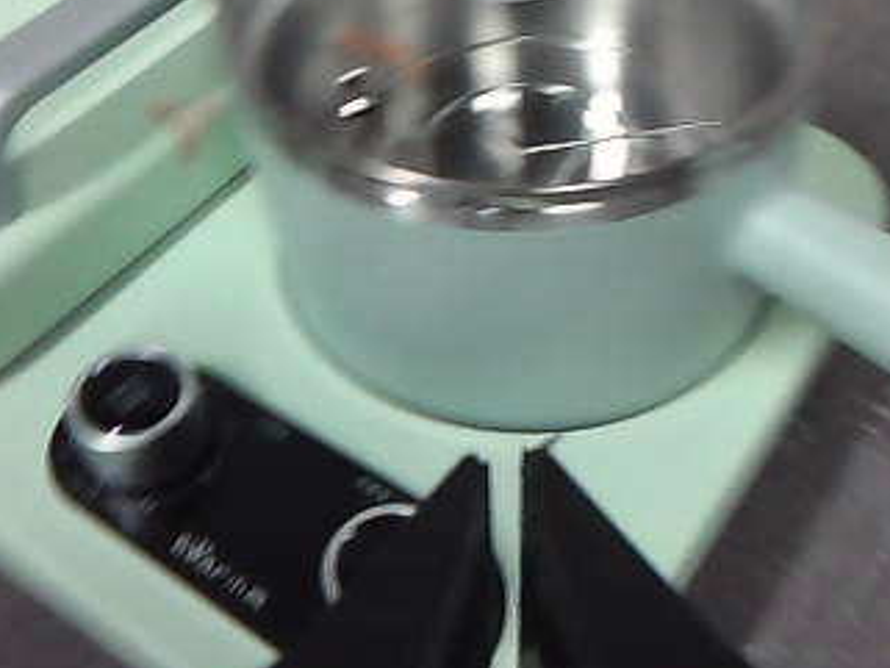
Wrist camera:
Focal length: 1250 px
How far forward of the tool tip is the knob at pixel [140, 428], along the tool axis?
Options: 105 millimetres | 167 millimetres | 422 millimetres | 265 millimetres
167 millimetres
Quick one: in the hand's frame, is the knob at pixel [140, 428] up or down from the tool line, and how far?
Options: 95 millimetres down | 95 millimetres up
95 millimetres down
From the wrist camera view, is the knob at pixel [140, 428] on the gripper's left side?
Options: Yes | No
Yes
